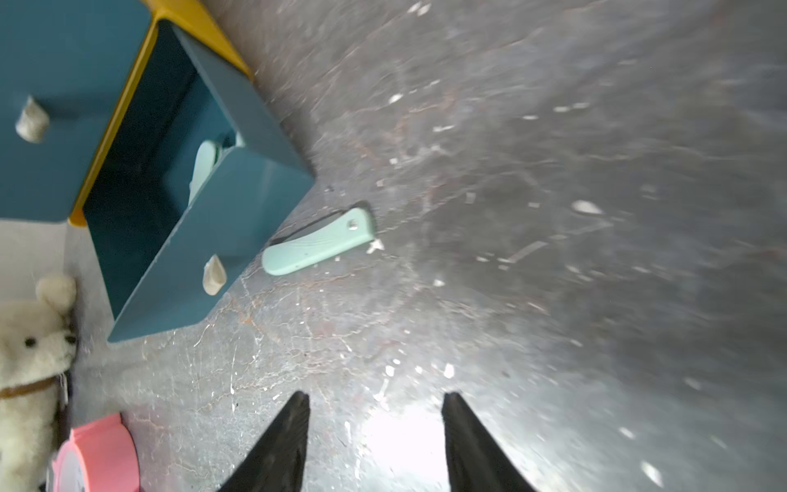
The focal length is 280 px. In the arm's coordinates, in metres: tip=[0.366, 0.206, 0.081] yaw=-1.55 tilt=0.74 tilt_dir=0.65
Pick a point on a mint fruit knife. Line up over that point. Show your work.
Mint fruit knife: pixel (342, 231)
Going straight down, the gripper lands at: (438, 356)
Gap right in the picture ~ -0.060 m
Gap up in the picture ~ 0.069 m
Picture right, in the arm's axes = (cos(yaw), sin(yaw)) = (cos(-1.55), sin(-1.55)) = (0.021, -1.000)
Picture up, in the arm's axes = (-sin(yaw), cos(yaw)) = (1.000, 0.021)
Move = gap right * picture right + gap up * picture up = -0.060 * (0.021, -1.000) + 0.069 * (1.000, 0.021) = (0.068, 0.061) m
Goal = tip + move = (0.366, 0.206) + (0.068, 0.061) = (0.434, 0.267) m
Distance to move = sqrt(0.068**2 + 0.061**2) = 0.091 m
Lined up already (within 0.02 m)? 0.091 >= 0.02, so no
